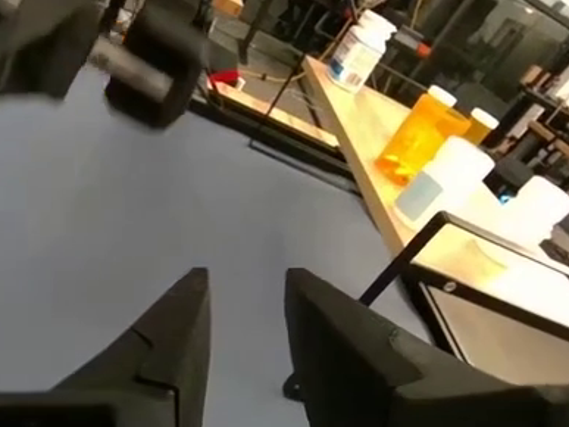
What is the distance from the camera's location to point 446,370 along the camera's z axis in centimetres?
6.8

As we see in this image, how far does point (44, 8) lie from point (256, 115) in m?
0.553

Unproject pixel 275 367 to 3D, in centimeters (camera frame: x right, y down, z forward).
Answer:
(-0.8, 12.1, 37.9)

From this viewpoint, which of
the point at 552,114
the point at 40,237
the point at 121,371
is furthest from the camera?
the point at 552,114

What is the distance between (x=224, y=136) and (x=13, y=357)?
0.454 metres

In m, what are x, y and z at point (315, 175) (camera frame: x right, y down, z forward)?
(0.042, -0.055, 0.723)

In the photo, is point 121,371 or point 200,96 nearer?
point 121,371

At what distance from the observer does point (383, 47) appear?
554 millimetres

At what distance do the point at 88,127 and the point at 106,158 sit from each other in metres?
0.056

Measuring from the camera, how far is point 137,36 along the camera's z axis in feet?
0.705

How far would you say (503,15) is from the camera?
12.968ft

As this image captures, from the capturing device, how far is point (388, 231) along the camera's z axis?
0.322 meters

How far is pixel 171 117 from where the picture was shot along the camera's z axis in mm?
236

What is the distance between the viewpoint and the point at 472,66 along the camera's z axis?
13.513 feet

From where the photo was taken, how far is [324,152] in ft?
2.520

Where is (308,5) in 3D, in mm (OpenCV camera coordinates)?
(158, -1499, 3502)

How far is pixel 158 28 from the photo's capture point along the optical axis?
211 mm

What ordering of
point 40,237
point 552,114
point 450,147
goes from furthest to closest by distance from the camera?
point 552,114 > point 40,237 > point 450,147

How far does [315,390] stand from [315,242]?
47.6 centimetres

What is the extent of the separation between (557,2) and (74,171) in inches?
177.51

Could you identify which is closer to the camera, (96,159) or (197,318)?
(197,318)

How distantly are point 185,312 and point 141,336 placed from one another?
11 millimetres

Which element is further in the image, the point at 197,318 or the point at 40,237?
the point at 40,237
